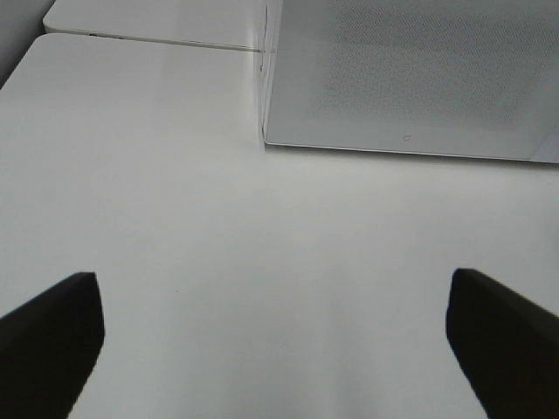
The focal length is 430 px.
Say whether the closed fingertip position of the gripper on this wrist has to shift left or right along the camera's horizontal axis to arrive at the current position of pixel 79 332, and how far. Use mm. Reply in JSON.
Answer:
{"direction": "left", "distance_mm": 49}

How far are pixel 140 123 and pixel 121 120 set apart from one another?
2.3cm

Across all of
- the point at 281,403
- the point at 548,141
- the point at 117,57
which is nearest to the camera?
the point at 281,403

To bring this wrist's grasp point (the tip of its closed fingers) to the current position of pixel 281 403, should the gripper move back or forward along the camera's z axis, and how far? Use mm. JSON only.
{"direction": "forward", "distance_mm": 209}

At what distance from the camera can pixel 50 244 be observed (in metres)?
0.407

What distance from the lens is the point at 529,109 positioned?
487 mm

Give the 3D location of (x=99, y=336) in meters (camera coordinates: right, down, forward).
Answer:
(-0.049, 0.040, 0.118)

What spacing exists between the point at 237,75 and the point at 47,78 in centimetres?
25.5

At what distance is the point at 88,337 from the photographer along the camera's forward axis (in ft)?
0.367

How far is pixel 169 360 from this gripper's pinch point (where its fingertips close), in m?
0.261

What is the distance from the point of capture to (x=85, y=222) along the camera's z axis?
1.407 feet

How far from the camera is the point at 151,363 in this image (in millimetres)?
341

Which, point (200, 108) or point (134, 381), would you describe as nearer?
point (134, 381)

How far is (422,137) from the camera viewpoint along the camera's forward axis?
1.684 feet

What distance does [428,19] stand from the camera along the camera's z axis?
409 millimetres

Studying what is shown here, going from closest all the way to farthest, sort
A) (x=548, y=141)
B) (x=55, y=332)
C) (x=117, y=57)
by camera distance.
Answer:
(x=55, y=332) → (x=548, y=141) → (x=117, y=57)

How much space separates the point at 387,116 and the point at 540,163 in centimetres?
22.7

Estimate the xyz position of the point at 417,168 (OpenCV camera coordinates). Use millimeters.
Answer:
(170, -28, 530)

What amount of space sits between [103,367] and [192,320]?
75 mm

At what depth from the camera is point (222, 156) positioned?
0.513m

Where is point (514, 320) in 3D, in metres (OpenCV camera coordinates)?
(0.050, 0.028, 0.093)

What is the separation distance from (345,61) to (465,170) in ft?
0.713

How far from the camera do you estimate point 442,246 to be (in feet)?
1.473

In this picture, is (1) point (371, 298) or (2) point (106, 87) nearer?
(1) point (371, 298)

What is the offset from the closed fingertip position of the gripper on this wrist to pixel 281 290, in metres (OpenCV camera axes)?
(0.004, 0.060, 0.276)

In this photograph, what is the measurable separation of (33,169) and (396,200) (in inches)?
15.73

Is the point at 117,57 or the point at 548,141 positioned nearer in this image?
the point at 548,141
